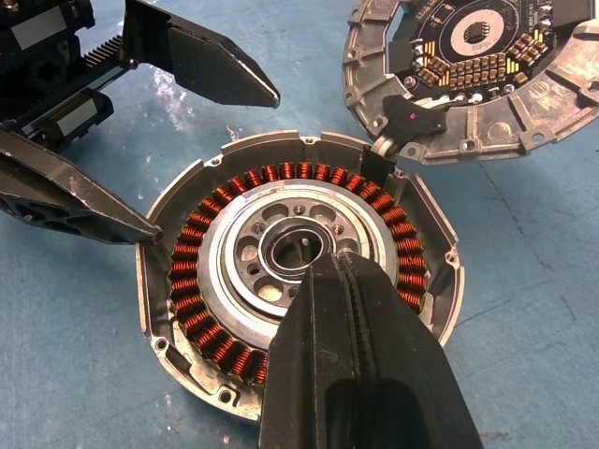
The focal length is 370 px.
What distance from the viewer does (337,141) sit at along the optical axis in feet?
0.441

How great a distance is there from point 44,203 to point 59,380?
0.215ft

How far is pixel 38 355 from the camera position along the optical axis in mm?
130

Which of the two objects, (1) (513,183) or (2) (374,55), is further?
(1) (513,183)

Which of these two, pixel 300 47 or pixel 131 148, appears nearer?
pixel 131 148

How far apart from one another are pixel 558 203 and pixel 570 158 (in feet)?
0.094

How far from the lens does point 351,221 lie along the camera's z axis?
0.121 metres

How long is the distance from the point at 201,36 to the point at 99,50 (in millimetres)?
48

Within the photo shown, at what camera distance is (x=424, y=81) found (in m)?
0.127

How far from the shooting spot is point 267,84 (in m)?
0.145

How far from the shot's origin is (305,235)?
12.1 cm

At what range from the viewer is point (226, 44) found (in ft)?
0.467

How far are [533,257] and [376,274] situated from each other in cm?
9.5

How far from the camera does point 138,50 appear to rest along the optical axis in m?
0.157

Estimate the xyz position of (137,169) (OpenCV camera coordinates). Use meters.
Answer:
(-0.073, -0.026, 0.172)

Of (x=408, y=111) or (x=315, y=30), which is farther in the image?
(x=315, y=30)

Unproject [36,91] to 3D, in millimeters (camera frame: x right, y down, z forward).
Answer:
(-94, -49, 134)

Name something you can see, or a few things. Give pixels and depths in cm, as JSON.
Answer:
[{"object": "circuit board", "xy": [473, 42], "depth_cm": 12.1}]
